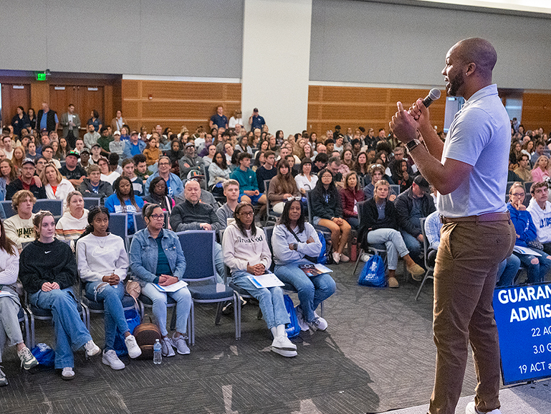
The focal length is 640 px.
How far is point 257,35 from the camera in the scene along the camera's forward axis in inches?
744

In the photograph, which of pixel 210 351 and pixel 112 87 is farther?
pixel 112 87

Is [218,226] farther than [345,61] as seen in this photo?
No

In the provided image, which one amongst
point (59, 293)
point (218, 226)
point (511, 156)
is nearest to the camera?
point (59, 293)

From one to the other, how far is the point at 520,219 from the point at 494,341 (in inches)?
161

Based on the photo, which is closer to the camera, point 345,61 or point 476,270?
point 476,270

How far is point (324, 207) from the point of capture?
28.0 feet

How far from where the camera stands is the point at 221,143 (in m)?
13.5

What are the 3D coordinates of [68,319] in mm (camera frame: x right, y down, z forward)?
(-1518, 825, 4593)

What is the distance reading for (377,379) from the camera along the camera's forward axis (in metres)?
4.64

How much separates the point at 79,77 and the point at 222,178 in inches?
348

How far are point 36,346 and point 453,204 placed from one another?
10.7 ft

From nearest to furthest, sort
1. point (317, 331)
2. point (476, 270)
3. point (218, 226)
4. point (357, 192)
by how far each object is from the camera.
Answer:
point (476, 270), point (317, 331), point (218, 226), point (357, 192)

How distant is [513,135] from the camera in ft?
60.7

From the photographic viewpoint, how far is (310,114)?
2059 cm

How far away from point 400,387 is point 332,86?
56.1ft

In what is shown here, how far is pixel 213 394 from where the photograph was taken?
168 inches

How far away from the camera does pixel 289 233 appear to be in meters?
5.89

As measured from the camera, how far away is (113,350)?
15.8ft

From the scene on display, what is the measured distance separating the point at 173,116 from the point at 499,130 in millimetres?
16582

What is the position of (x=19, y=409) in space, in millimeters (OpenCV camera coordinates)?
(-1621, 1282, 3933)

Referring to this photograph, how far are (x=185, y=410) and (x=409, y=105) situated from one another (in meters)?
18.3

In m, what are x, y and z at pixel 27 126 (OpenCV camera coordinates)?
(-6.68, -2.17, 16.96)
